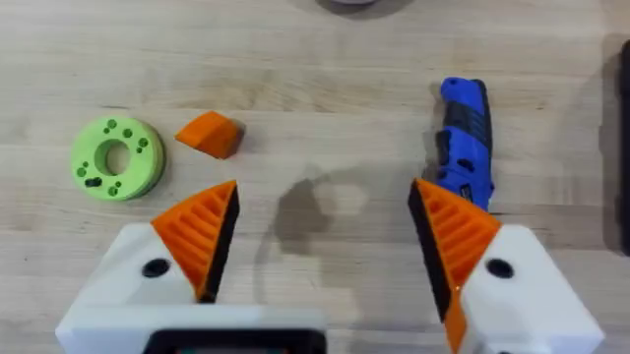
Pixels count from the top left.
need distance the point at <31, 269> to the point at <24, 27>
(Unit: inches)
10.5 inches
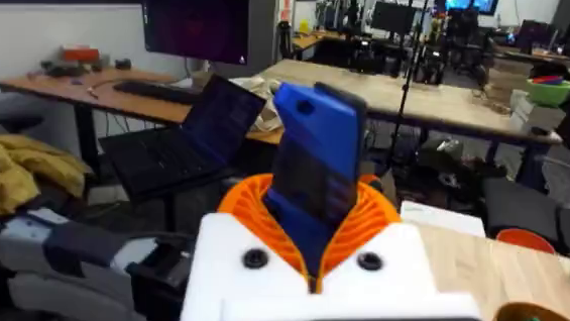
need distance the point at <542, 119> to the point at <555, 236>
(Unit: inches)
30.5 inches
